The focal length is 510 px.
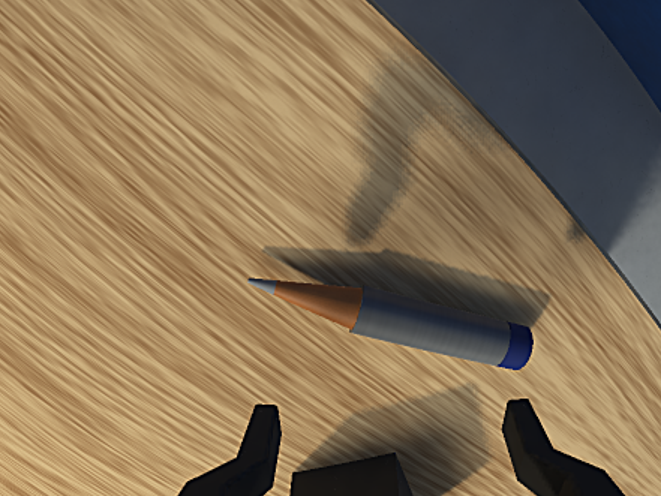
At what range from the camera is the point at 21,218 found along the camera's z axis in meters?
0.192

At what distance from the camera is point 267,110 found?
6.73 inches

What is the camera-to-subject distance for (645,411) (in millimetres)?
226

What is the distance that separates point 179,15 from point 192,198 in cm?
6.7

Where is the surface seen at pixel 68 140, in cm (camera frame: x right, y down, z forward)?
(-10.1, -4.1, 17.7)

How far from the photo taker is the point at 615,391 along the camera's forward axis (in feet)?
0.720

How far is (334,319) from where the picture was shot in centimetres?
18.7

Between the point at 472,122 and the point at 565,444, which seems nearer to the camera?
the point at 472,122

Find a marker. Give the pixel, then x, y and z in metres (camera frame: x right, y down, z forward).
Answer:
(411, 321), at (0.029, 0.027, 0.184)

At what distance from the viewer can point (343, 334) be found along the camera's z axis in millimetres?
208

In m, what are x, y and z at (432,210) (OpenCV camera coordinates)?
(0.037, -0.014, 0.184)

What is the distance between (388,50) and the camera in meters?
0.160

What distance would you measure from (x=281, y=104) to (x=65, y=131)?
86 millimetres

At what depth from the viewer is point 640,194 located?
968 mm

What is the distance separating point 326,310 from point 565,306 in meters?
0.102

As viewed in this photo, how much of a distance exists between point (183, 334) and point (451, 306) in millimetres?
113
